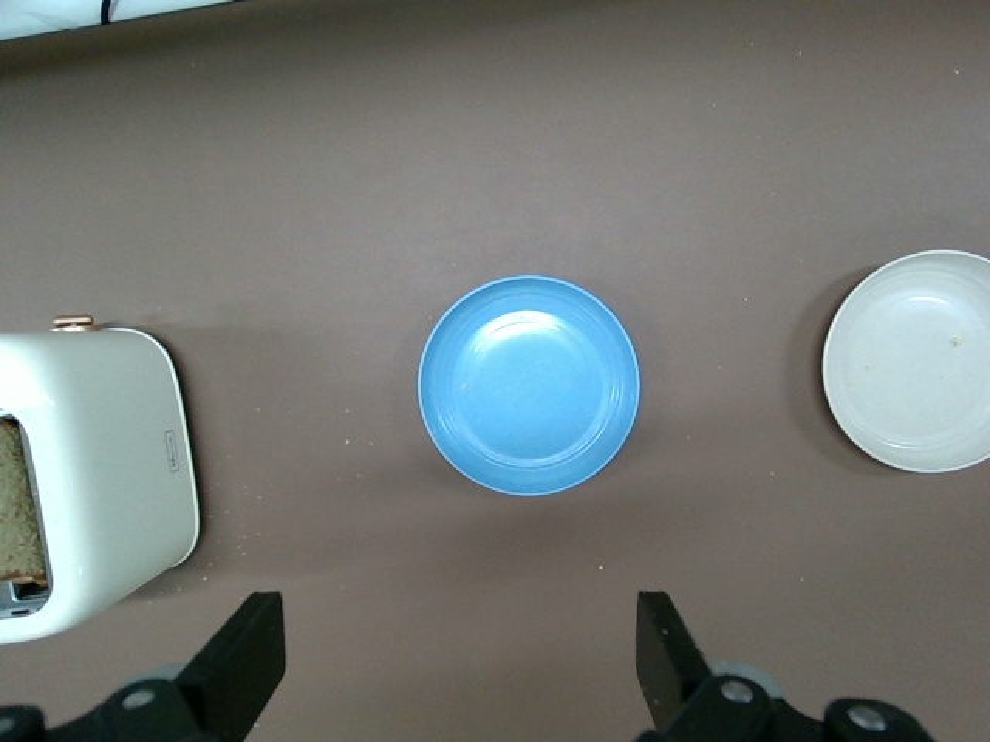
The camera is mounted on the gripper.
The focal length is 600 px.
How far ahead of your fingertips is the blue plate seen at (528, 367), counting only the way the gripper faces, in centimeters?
~39.4 cm.
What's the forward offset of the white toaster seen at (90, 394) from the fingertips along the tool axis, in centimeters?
~28.4 cm.
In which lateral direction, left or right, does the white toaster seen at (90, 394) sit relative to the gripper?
Left.
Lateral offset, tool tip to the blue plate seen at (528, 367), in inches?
Right: 1.4 in.
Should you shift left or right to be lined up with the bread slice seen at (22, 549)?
Left.
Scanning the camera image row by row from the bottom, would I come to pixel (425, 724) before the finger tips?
Yes.
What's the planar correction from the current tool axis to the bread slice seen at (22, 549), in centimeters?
Left: 32.1 cm; down: 7.9 cm.
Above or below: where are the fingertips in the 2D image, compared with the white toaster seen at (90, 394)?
Below.
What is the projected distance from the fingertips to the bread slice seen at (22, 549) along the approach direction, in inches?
~9.5 in.
